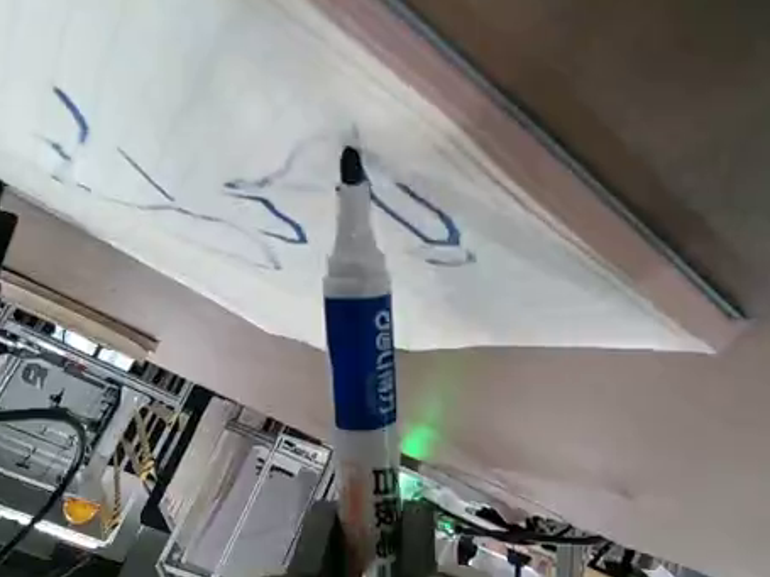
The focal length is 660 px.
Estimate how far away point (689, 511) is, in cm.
40.1
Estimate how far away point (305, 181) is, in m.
0.150
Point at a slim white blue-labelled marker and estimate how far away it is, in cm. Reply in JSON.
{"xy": [359, 281], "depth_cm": 12.1}
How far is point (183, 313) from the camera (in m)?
0.497
